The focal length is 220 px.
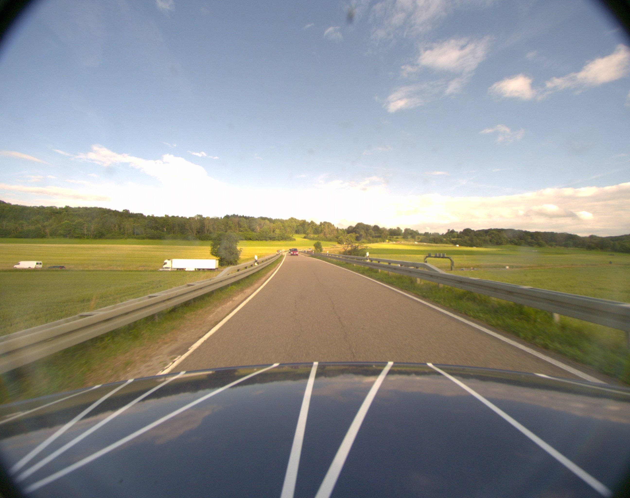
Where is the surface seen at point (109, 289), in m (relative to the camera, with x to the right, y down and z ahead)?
(-33.26, 6.02, 35.64)

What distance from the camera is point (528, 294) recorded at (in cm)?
3022

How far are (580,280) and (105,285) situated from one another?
86.1 m

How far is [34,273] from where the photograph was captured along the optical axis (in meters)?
51.6

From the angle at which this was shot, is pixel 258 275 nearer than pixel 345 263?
Yes

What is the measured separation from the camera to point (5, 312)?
2109cm

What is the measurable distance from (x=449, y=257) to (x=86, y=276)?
99059 mm

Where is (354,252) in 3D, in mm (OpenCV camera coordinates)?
(8619, 211, 50443)

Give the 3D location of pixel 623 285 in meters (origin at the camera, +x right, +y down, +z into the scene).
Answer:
(51.82, 5.66, 37.29)

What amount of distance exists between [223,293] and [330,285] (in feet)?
14.8

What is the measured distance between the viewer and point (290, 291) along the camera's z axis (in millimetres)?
8874

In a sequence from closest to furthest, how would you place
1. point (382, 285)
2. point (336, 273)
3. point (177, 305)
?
point (177, 305) < point (382, 285) < point (336, 273)

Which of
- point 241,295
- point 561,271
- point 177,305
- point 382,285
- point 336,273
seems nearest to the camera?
point 177,305

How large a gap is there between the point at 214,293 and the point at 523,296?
38795 millimetres

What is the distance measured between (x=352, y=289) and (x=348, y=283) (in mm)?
1216

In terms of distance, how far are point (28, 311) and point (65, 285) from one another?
22287 mm

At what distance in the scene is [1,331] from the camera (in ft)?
52.7

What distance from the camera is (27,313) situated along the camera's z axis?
20.7 meters

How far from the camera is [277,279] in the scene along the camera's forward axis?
12350 mm

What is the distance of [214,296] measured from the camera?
722 centimetres

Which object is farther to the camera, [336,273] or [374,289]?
[336,273]

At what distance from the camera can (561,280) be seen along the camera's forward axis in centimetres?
4230

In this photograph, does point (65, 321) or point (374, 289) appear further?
point (65, 321)
